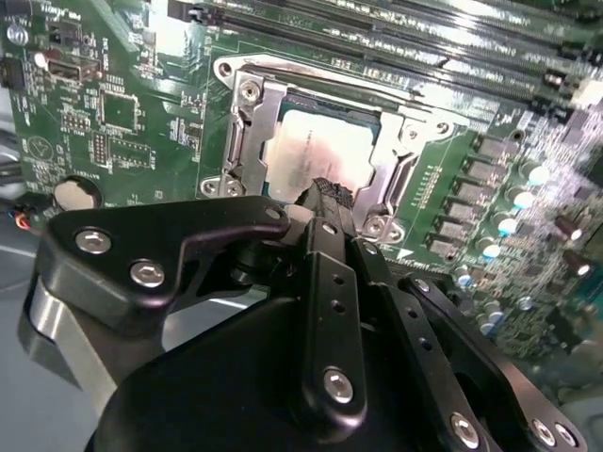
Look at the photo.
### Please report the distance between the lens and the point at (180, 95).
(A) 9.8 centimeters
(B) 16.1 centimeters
B

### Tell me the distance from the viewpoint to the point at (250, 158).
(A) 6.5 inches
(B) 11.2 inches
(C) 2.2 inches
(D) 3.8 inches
A

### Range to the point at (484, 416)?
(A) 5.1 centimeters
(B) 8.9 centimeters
B

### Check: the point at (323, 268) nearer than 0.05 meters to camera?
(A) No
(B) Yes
A

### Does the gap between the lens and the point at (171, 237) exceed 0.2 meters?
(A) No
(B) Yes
A

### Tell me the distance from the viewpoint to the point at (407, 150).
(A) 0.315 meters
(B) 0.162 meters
B

